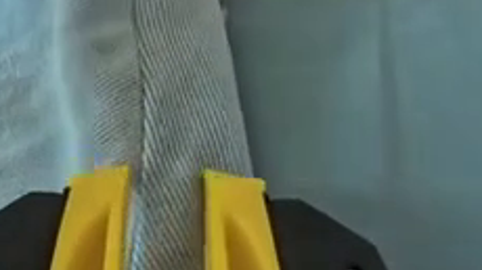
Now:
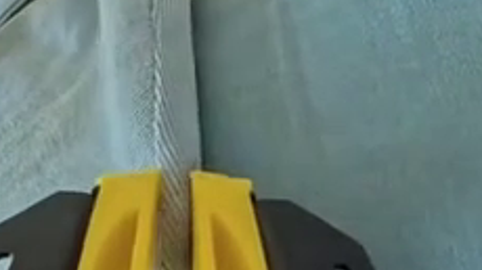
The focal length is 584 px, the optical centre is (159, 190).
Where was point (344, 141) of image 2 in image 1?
[426, 170]
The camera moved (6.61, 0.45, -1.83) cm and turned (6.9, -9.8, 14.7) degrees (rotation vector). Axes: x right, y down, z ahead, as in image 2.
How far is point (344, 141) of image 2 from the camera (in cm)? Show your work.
In image 1: (426, 170)
Lens distortion: too large to triangulate
Depth by eye ≈ 21.1 cm
